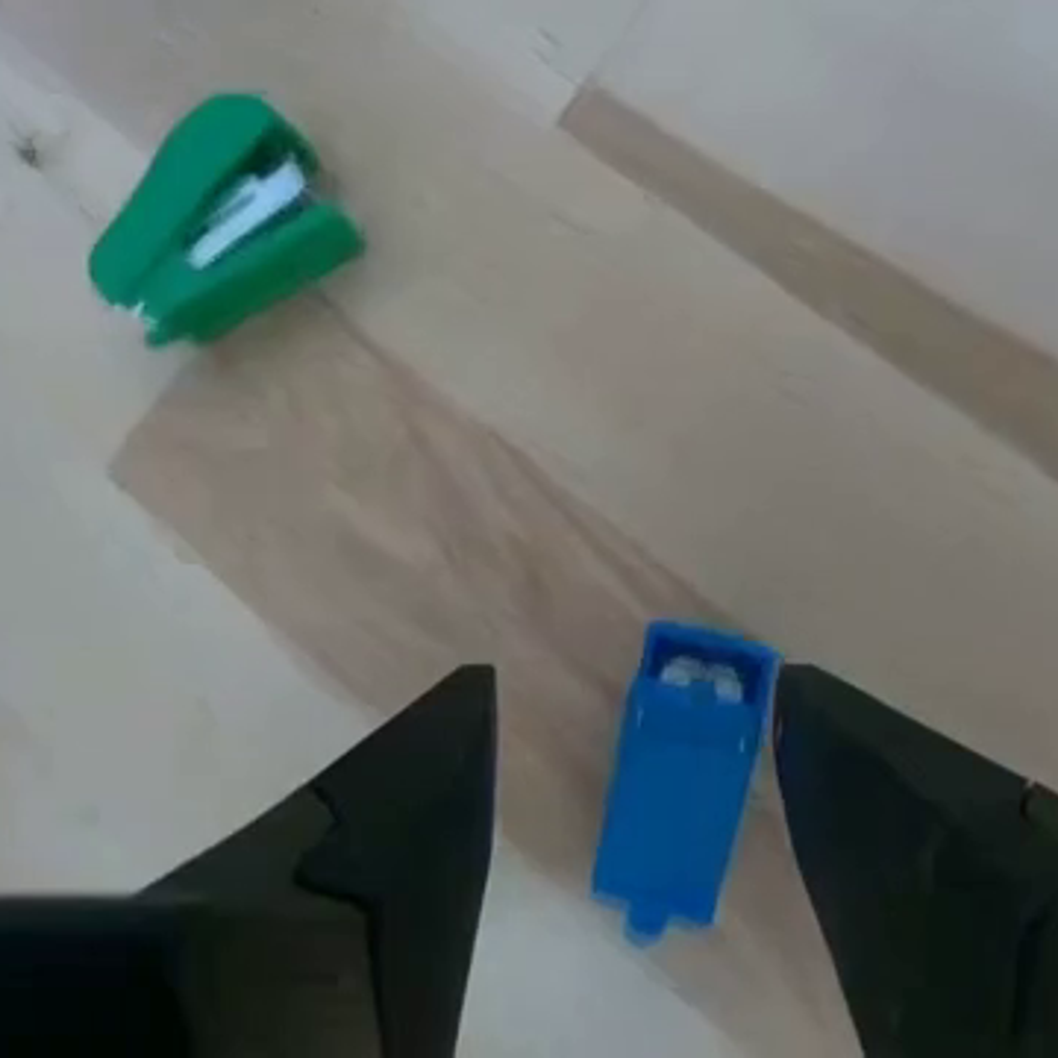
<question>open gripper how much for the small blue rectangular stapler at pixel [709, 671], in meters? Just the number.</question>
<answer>0.016</answer>
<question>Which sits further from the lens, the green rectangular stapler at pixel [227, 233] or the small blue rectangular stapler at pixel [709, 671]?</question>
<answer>green rectangular stapler</answer>
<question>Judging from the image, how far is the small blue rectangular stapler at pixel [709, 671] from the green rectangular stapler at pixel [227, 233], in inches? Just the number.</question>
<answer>3.8</answer>
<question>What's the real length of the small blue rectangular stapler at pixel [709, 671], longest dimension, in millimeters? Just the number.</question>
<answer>42</answer>
